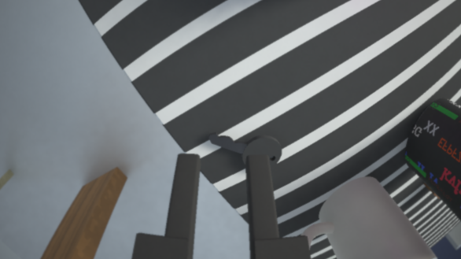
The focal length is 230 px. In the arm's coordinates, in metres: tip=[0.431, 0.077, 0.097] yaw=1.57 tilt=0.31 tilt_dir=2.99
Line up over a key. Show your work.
Key: pixel (250, 146)
Spot straight below the gripper: (221, 138)
Error right in the picture ≈ 0.018 m
Error up in the picture ≈ -0.006 m
Picture right, in the arm's axes = (cos(yaw), sin(yaw)) = (cos(1.57), sin(1.57)) = (0.001, 1.000)
Picture up, in the arm's axes = (-sin(yaw), cos(yaw)) = (-1.000, 0.001)
Move = error right * picture right + error up * picture up = 0.018 * (0.001, 1.000) + (-0.006) * (-1.000, 0.001) = (0.006, 0.018) m
Goal = tip + move = (0.431, 0.077) + (0.006, 0.018) = (0.437, 0.095) m
Distance to move = sqrt(0.006^2 + 0.018^2) = 0.019 m
Lined up before the move (within 0.02 m)? 0.019 < 0.02, so yes
